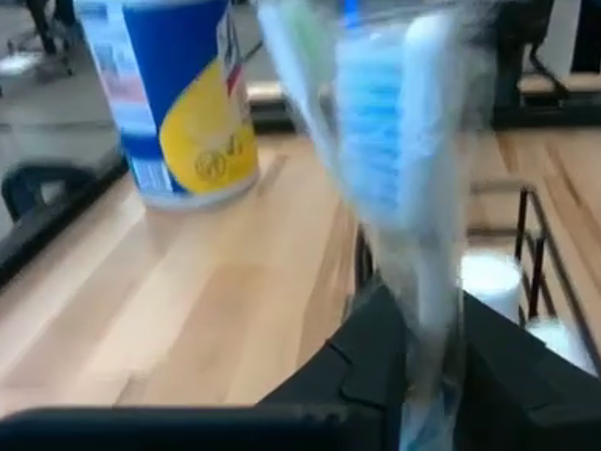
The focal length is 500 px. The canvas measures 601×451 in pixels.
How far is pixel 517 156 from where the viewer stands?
44.6cm

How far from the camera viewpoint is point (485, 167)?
43.6 centimetres

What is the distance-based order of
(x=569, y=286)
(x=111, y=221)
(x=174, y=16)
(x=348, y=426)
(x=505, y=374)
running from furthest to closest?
(x=111, y=221)
(x=174, y=16)
(x=569, y=286)
(x=505, y=374)
(x=348, y=426)

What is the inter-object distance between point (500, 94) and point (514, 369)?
1.563 ft

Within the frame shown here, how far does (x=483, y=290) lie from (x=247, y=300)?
20.7cm

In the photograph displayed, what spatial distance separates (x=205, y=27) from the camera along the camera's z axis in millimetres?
372

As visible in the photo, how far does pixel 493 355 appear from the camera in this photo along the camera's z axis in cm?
6.9

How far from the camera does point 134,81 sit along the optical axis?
0.382 m

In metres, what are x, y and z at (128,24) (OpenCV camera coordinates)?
(-0.116, -0.138, 0.360)

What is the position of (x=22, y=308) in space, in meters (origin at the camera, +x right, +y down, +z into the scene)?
(-0.178, 0.054, 0.356)

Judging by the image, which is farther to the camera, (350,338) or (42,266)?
(42,266)

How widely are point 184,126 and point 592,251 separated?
0.306m

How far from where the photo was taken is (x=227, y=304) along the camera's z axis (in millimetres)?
326

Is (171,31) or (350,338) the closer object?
(350,338)

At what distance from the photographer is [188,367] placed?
28.4 centimetres

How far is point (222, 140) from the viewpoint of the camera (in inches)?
16.21

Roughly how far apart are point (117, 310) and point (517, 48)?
1.339 ft

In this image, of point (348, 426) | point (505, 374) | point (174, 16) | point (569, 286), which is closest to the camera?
point (348, 426)

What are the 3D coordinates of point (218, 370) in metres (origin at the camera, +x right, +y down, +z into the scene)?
(-0.042, 0.077, 0.278)

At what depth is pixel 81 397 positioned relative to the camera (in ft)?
0.918

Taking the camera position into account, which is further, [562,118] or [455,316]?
[562,118]

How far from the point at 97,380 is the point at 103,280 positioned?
0.319 ft

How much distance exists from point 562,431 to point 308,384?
0.030 m
